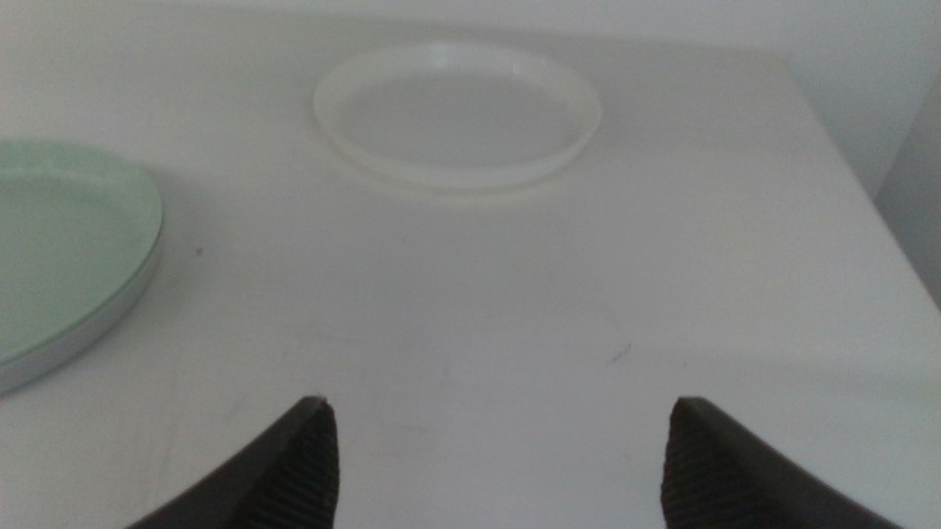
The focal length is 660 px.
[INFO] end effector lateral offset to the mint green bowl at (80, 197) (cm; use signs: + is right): -22.4
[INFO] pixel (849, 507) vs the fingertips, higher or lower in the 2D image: lower
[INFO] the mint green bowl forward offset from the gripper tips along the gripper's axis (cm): 25.8
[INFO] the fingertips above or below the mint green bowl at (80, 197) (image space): below
